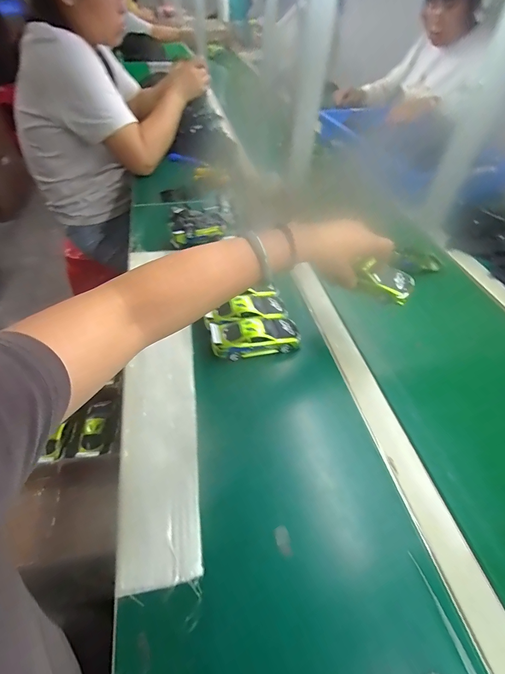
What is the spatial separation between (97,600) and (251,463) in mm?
308

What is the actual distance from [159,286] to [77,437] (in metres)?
0.445

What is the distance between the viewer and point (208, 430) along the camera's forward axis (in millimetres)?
648

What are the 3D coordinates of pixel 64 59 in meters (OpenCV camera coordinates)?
(-0.410, -0.603, 0.725)

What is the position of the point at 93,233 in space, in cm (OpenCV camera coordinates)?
(-49.0, -31.8, 102.3)

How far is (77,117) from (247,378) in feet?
2.470

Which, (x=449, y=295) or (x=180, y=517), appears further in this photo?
(x=449, y=295)

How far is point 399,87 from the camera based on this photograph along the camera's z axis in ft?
4.571

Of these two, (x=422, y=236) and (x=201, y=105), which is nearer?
(x=422, y=236)

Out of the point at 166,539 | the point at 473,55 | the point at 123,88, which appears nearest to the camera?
the point at 166,539

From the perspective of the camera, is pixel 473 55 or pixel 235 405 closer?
pixel 235 405

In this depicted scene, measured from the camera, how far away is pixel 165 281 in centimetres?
31.8

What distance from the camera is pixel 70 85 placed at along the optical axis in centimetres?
75.0

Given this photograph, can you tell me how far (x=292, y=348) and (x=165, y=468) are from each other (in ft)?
0.772

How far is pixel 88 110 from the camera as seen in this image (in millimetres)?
783

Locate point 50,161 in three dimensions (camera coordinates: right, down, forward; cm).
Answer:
(-55.6, -48.2, 91.7)

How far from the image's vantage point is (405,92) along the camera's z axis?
1.384m

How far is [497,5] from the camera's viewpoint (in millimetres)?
1093

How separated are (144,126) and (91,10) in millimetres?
260

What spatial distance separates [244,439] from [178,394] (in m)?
0.243

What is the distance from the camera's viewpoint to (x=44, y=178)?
954 millimetres

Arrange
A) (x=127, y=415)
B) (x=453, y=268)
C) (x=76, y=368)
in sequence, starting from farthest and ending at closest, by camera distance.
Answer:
(x=453, y=268)
(x=127, y=415)
(x=76, y=368)

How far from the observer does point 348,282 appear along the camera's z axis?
0.455m
